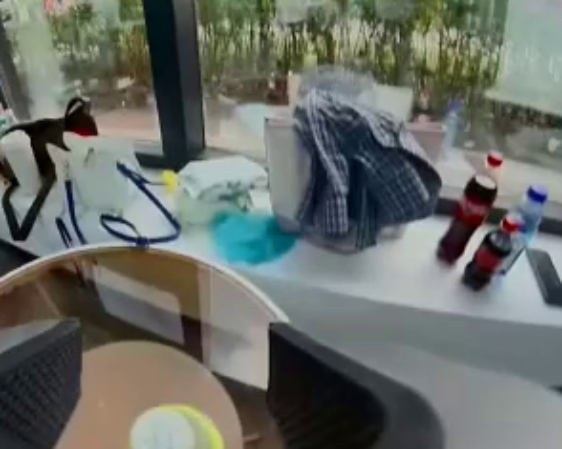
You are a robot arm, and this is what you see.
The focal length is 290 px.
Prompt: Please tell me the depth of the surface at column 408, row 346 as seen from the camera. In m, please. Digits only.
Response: 0.638

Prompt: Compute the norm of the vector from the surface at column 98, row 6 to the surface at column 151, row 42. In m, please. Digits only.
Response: 0.307

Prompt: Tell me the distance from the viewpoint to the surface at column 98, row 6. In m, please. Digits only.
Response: 0.561

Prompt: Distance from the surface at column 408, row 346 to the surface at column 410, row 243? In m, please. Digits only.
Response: 0.219

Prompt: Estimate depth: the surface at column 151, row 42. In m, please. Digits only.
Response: 0.519

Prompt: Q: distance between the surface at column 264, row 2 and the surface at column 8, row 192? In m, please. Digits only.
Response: 0.912

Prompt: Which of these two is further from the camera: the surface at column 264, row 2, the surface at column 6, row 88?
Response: surface at column 6, row 88

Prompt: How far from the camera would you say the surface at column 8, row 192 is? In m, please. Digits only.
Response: 0.611

